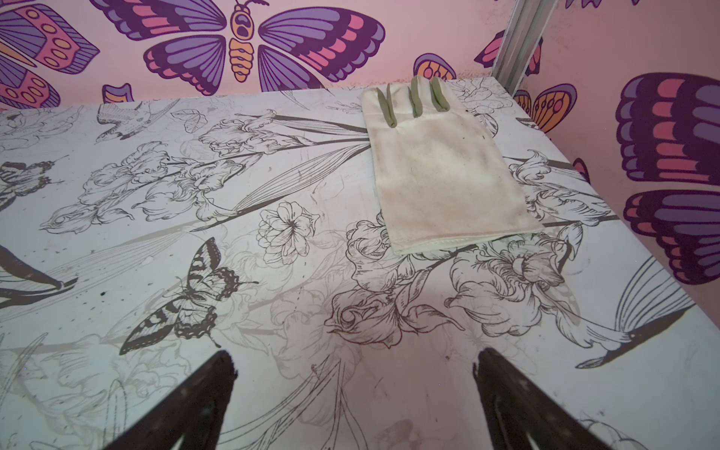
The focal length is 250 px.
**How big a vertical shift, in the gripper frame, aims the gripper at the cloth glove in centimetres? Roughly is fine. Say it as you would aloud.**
Up two centimetres

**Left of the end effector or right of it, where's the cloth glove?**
Right

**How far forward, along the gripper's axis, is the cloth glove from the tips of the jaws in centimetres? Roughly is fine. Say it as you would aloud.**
Nineteen centimetres

